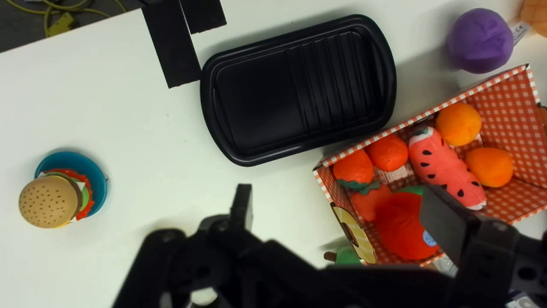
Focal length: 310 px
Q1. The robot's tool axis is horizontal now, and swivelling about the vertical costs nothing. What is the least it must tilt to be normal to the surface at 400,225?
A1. 28°

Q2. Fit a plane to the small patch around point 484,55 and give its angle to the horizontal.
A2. 45°

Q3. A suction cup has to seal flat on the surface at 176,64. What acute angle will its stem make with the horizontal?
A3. 90°

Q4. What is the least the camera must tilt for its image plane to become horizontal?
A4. 14°

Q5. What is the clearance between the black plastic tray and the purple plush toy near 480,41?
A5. 8 centimetres

